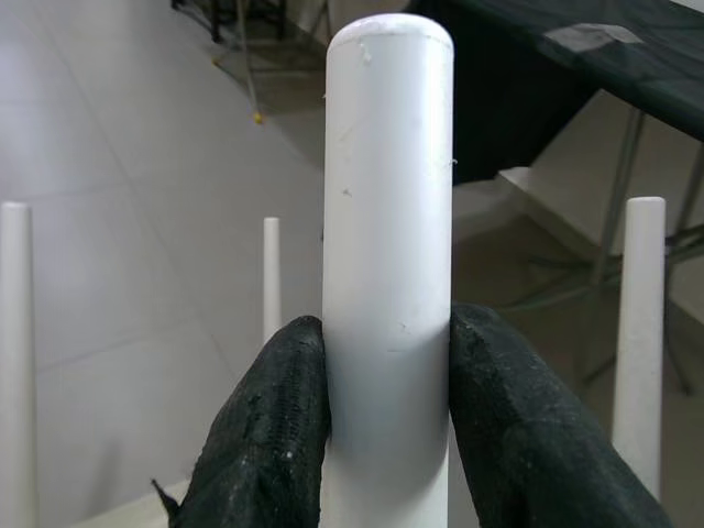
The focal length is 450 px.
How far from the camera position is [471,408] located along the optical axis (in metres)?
0.076

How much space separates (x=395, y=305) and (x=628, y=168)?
84.8 cm

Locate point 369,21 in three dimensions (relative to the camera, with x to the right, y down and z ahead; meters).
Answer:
(0.002, -0.045, 0.083)

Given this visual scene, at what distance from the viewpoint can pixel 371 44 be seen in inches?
3.16

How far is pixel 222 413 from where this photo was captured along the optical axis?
0.075 meters

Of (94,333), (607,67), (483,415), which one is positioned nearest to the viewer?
(483,415)

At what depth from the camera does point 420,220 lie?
84mm

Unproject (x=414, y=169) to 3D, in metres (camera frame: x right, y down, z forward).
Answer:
(0.010, -0.017, 0.082)

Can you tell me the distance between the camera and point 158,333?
0.936 m

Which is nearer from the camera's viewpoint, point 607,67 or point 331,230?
point 331,230

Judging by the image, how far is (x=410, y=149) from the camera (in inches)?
3.18

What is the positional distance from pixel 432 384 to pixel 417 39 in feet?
0.209

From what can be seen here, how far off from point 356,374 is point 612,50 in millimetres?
771

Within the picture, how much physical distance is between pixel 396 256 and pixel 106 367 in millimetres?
952

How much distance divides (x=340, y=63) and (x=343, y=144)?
0.64 inches

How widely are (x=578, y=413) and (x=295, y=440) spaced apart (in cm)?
3.9

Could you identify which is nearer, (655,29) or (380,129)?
(380,129)

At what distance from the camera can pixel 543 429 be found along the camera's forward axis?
0.192 feet

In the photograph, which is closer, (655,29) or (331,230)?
(331,230)

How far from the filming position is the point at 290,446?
6.2 centimetres

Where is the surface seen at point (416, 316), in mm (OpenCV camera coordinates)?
(11, 10, 84)

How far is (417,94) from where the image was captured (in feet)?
0.256

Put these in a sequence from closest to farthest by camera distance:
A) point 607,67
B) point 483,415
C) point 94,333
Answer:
point 483,415
point 607,67
point 94,333
